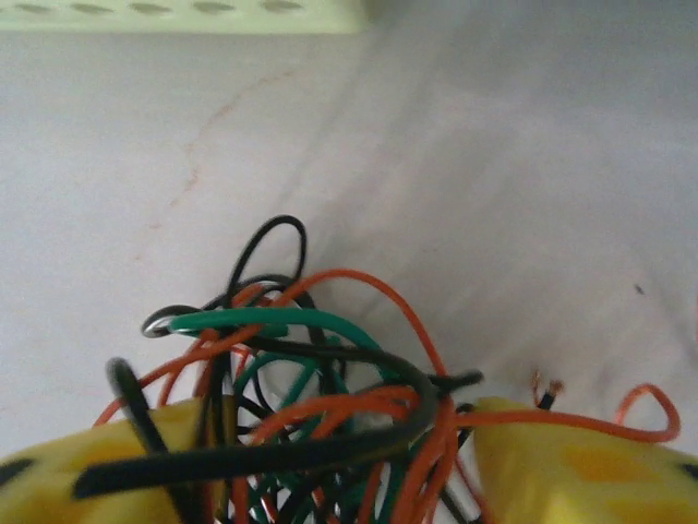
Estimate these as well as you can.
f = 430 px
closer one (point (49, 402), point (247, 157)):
point (247, 157)
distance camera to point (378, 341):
12 cm
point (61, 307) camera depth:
14 cm
